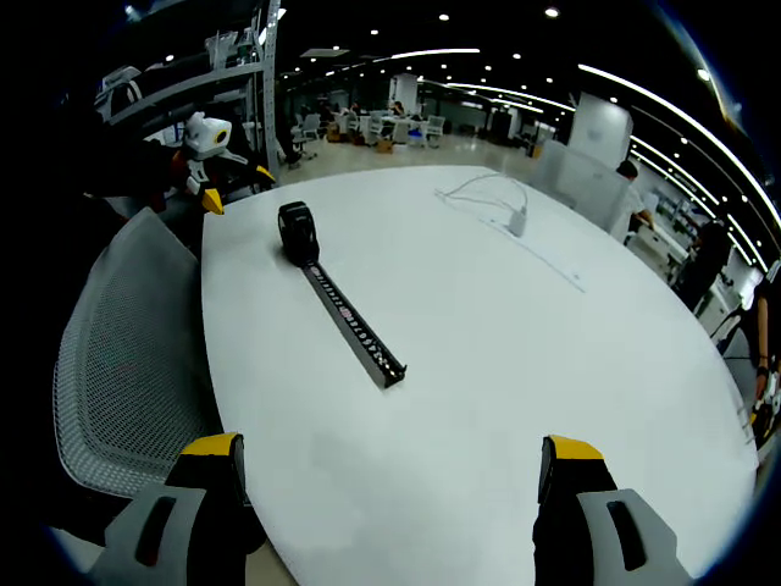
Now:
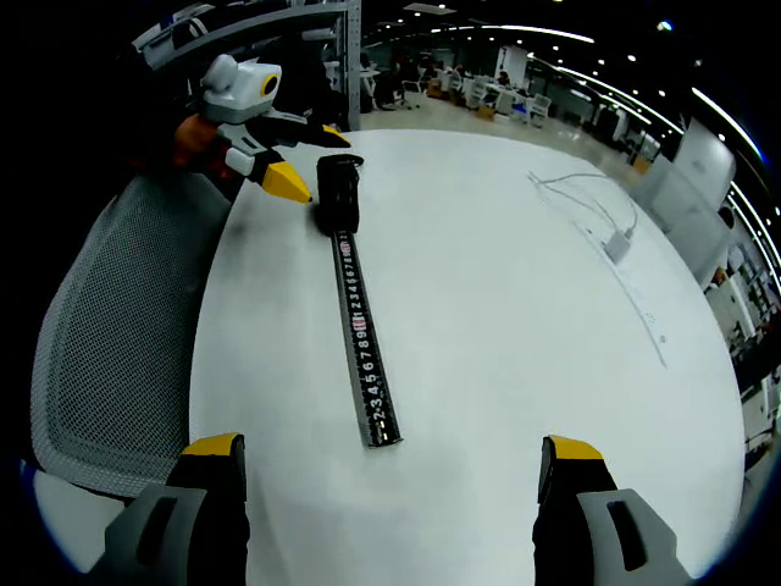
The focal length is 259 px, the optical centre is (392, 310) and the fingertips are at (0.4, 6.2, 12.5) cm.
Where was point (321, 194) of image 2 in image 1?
[283, 237]
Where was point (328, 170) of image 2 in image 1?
[288, 216]
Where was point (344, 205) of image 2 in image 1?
[308, 240]
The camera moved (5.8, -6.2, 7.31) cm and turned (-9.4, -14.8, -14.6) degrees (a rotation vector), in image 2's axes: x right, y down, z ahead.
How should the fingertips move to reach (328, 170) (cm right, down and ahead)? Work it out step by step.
In image 1: (288, 216)
Lens distortion: large, but it mostly cancels out here
With the camera's turn undone = (288, 216) rotated by (9.4, 14.8, 14.6) degrees = (386, 156)
Disparity in x = 386 − 328 = 58 px
Pixels from centre = 386 − 392 = -6 px
Depth = (focal length × move right − pixels from centre × move ahead) ÷ disparity = (259 × 5.8 − (-6) × 7.31) ÷ 58 = (1502.2 − (-43.86)) ÷ 58 = 1546.06 ÷ 58 = 26.7 cm
Right of the camera ≈ -7.5 cm
Down from the camera ≈ -16.7 cm
From the fingertips = (right, down, depth) − fingertips = (-7.5, -16.7, 26.7) − (0.4, 6.2, 12.5) = (-7.9, -22.9, 14.2) cm
Between the fingers? no
